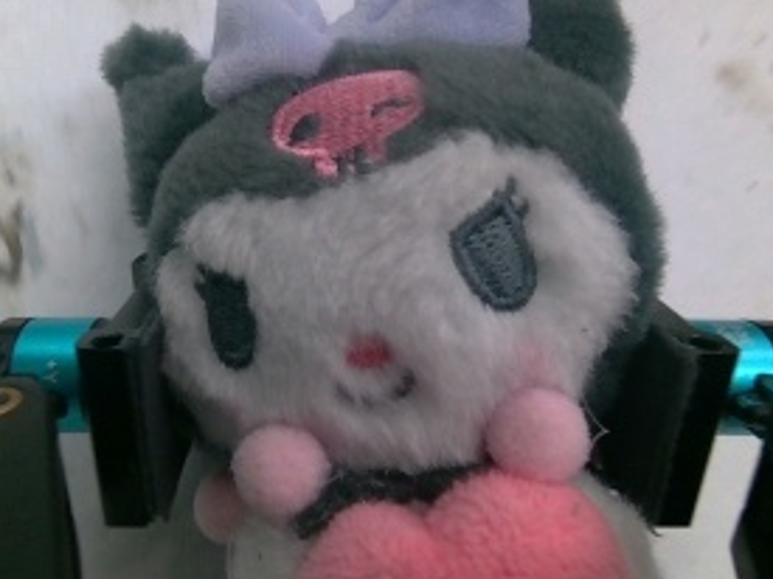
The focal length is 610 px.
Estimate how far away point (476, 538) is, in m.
0.06
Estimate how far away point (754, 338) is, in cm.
8.1
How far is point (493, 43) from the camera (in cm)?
7.8
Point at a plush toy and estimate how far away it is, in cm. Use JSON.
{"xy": [394, 209], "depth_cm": 7.0}
